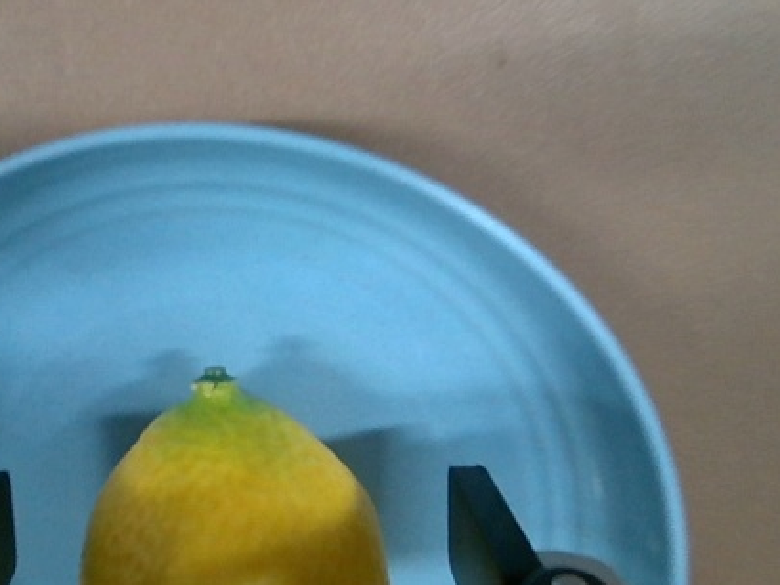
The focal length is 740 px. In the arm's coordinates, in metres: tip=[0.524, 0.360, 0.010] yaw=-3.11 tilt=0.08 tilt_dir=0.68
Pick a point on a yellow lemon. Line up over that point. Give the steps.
Yellow lemon: at (236, 541)
Where the gripper would land: (232, 478)
Offset right in the picture ≈ 0.005 m
Offset up in the picture ≈ 0.012 m (measured parallel to the ground, though from here the point appears below the landing spot)
Picture right, in the arm's axes = (cos(yaw), sin(yaw)) = (cos(-3.11), sin(-3.11)) = (-1.000, -0.032)
Picture up, in the arm's axes = (-sin(yaw), cos(yaw)) = (0.032, -1.000)
Move = offset right × picture right + offset up × picture up = 0.005 × (-1.000, -0.032) + 0.012 × (0.032, -1.000) = (-0.005, -0.012) m
Target = tip + move = (0.524, 0.360) + (-0.005, -0.012) = (0.519, 0.348) m
Length of the move = √((-0.005)² + (-0.012)²) = 0.013 m
Lined up already (within 0.02 m)? 0.013 < 0.02, so yes
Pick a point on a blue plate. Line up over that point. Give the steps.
Blue plate: at (48, 303)
Where the gripper would land: (232, 478)
Offset right in the picture ≈ -0.040 m
Offset up in the picture ≈ 0.039 m
Picture right, in the arm's axes = (cos(yaw), sin(yaw)) = (cos(-3.11), sin(-3.11)) = (-1.000, -0.032)
Picture up, in the arm's axes = (-sin(yaw), cos(yaw)) = (0.032, -1.000)
Move = offset right × picture right + offset up × picture up = -0.040 × (-1.000, -0.032) + 0.039 × (0.032, -1.000) = (0.041, -0.038) m
Target = tip + move = (0.524, 0.360) + (0.041, -0.038) = (0.565, 0.322) m
Length of the move = √(0.041² + (-0.038)²) = 0.056 m
Lined up already (within 0.02 m)? 0.056 ≥ 0.02, so no
